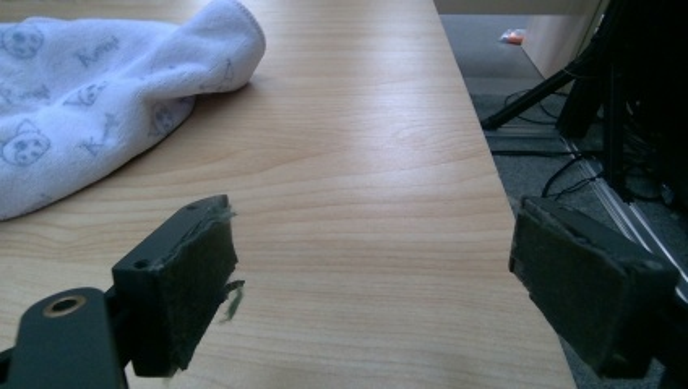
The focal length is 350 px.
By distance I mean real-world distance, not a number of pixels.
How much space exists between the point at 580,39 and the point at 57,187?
1.881 m

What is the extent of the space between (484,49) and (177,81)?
2.244 meters

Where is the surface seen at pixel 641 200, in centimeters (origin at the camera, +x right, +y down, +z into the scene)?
(106.5, 2.2, 124.9)

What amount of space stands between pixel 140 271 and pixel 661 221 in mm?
1565

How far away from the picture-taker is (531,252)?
0.085 meters

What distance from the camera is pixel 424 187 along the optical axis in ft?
0.594

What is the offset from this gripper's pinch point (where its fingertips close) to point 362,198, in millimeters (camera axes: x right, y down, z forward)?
(1, -4, 64)

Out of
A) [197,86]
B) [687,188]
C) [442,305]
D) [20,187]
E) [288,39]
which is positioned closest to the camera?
[442,305]

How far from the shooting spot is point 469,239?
6.11 inches

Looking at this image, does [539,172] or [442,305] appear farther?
[539,172]

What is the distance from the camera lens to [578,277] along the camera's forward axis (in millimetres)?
71

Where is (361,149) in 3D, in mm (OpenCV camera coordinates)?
(10, -26, 206)

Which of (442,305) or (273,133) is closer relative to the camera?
(442,305)

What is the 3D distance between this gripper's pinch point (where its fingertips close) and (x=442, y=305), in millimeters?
49

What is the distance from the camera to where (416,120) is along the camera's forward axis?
228 millimetres

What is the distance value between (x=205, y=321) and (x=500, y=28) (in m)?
2.749

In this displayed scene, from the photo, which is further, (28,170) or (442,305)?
(28,170)

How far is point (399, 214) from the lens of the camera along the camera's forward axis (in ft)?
0.550

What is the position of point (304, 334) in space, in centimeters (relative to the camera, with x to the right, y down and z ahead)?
(-1.4, 5.0, 12.5)

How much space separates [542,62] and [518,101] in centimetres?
54.9

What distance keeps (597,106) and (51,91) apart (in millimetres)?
1732

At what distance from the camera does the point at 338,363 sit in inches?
4.63

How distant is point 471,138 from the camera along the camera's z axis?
21.2cm

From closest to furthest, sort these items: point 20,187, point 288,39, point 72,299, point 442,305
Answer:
point 72,299 → point 442,305 → point 20,187 → point 288,39

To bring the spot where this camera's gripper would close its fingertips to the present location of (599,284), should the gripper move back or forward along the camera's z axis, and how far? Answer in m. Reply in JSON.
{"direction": "back", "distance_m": 0.047}

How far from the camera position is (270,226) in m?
0.165

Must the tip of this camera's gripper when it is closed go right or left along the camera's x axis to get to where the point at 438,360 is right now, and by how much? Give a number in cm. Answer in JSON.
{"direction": "right", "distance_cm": 2.3}
